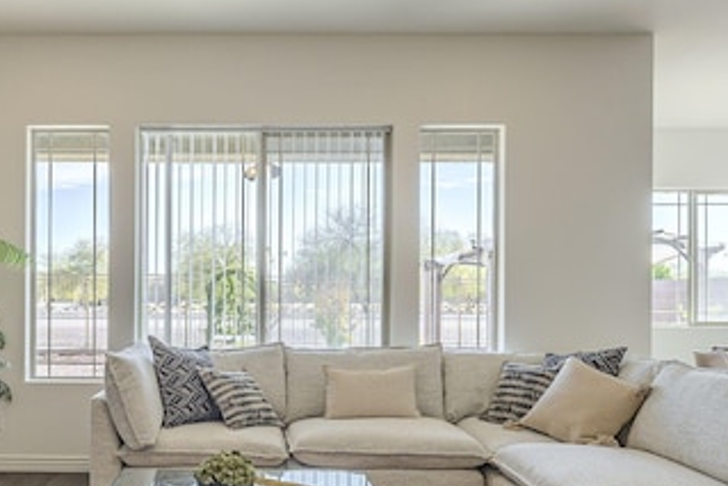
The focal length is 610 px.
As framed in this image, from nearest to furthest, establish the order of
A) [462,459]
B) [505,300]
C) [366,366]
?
1. [462,459]
2. [366,366]
3. [505,300]

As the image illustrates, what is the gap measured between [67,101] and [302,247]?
6.21 ft

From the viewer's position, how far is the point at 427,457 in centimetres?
307

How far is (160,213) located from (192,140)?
0.56 m

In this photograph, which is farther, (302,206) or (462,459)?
(302,206)

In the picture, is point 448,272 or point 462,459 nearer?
point 462,459

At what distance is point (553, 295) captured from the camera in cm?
452

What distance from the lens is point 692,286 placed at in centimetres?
718

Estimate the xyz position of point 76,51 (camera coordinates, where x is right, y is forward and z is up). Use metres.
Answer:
(-1.97, 4.03, 1.30)

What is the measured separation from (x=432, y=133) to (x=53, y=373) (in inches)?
124

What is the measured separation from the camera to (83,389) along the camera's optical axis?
381 centimetres

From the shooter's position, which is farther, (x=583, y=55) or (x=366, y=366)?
(x=583, y=55)

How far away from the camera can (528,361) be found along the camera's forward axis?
3902mm

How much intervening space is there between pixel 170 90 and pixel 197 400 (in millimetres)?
2161

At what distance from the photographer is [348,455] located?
301 centimetres

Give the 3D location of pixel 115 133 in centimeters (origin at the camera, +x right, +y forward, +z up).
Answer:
(-171, 403, 74)

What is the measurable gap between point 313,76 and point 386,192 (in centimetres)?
94

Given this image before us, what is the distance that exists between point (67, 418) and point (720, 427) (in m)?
3.57

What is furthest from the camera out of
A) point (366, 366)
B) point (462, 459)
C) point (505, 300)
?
point (505, 300)

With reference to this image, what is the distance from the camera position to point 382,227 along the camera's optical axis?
14.6 feet

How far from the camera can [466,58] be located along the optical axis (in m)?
4.55

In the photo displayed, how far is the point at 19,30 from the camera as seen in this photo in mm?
3905

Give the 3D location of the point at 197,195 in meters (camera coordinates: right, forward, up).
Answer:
(-1.20, 4.25, 0.33)
